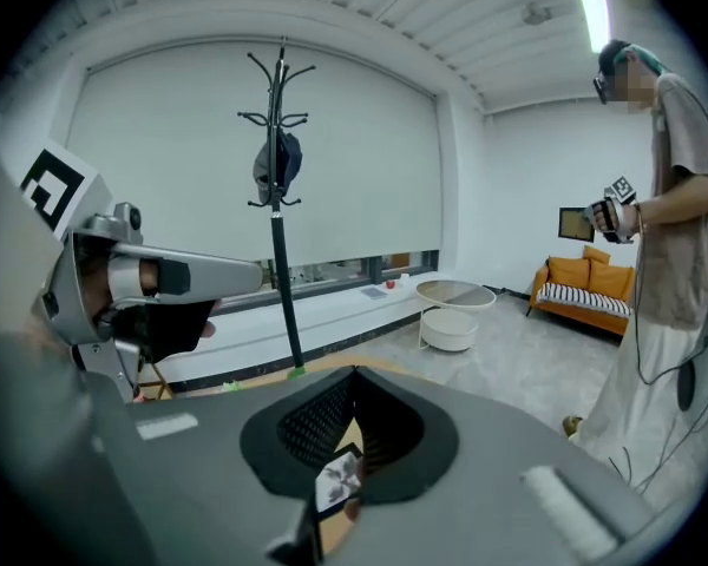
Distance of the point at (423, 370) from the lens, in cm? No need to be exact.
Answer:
Close to 110 cm.
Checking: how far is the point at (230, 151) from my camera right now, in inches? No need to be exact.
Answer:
It's about 34 in away.
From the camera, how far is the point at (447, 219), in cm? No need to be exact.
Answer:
About 184 cm.
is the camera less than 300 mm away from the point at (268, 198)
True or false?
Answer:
false
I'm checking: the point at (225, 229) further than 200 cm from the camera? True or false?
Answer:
false
